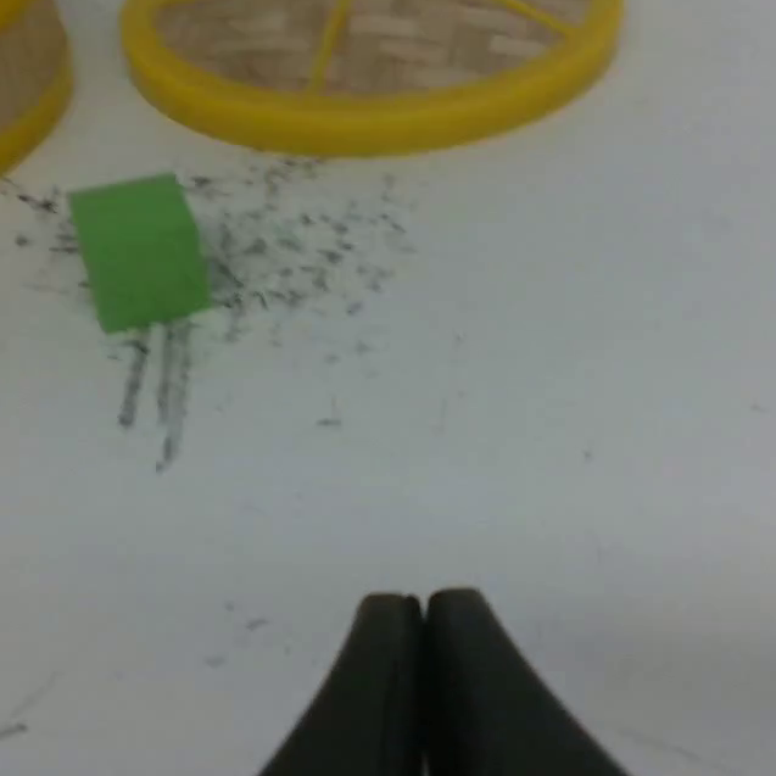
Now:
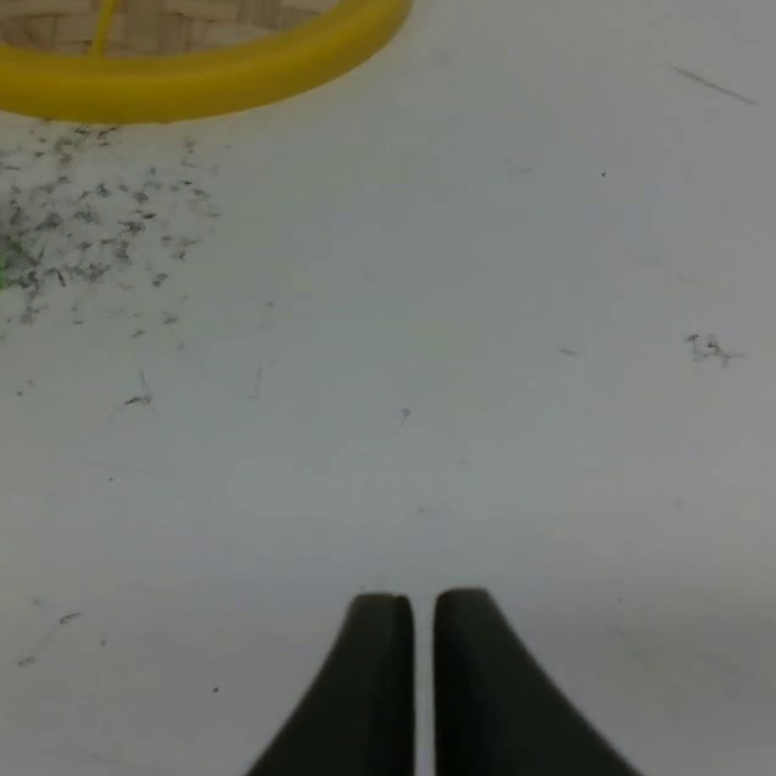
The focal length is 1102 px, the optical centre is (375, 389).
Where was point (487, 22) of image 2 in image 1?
[694, 73]
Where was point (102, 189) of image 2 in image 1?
[306, 218]
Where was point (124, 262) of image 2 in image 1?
[322, 289]
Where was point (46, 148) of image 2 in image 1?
[257, 176]
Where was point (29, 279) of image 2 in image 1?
[234, 300]
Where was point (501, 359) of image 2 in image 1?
[691, 414]
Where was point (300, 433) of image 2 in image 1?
[484, 470]
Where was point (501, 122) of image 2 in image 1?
[703, 174]
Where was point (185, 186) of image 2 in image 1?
[385, 221]
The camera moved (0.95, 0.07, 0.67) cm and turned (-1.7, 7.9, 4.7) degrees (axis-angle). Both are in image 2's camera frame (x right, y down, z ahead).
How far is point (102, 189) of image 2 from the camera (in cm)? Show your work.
Same point in image 1: (306, 218)
Lens distortion: small
Without the rotation = (306, 218) rotated by (1.7, -7.9, -4.7) degrees = (135, 193)
Shift in x = 135 - 102 = 33 px
Pixels from centre = 135 - 375 = -240 px
Depth = (focal length * move right - pixels from centre * move ahead) / shift = (1102 * 0.95 - (-240) * 0.67) / 33 = (1046.9 - (-160.8)) / 33 = 1207.7 / 33 = 36.6 cm
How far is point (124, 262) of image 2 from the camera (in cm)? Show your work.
Same point in image 1: (322, 289)
Lens distortion: small
Without the rotation = (322, 289) rotated by (1.7, -7.9, -4.7) degrees = (158, 265)
Shift in x = 158 - 124 = 34 px
Pixels from centre = 158 - 375 = -217 px
Depth = (focal length * move right - pixels from centre * move ahead) / shift = (1102 * 0.95 - (-217) * 0.67) / 34 = (1046.9 - (-145.39)) / 34 = 1192.29 / 34 = 35.1 cm
